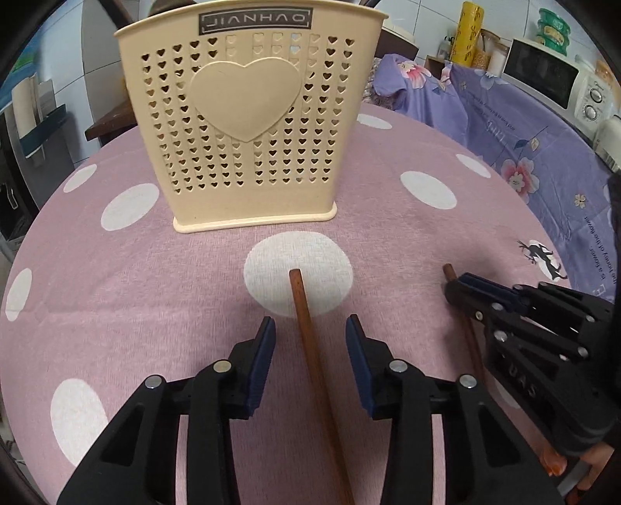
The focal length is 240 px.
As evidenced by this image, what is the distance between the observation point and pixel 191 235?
16.3cm

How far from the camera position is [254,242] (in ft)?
0.54

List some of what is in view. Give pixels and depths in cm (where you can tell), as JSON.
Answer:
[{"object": "microwave", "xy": [550, 78]}, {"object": "cream perforated utensil holder", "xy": [248, 116], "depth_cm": 10.6}, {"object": "yellow roll", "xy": [470, 30]}, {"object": "pink dotted tablecloth", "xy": [388, 241], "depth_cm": 17.7}, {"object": "brown chopstick", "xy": [306, 330], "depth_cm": 12.5}]

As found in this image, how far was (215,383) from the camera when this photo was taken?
0.07m

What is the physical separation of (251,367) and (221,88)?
0.13 metres

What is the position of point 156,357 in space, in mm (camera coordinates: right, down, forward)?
(-89, 56, 107)

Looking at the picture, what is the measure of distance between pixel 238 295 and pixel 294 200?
0.08 metres

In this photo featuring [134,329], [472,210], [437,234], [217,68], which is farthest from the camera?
[472,210]

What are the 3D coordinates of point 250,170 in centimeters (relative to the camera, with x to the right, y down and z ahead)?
(-3.8, -5.6, 13.7)

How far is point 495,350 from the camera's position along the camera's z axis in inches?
3.22

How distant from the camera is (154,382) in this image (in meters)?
0.06

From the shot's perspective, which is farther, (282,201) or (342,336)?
(282,201)

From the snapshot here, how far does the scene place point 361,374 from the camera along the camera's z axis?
78 mm

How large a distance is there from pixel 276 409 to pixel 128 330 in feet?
0.34

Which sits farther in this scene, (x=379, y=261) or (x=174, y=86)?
(x=379, y=261)

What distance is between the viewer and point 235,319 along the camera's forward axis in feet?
0.42

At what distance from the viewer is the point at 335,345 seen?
0.411 feet

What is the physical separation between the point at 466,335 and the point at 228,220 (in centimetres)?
19.0
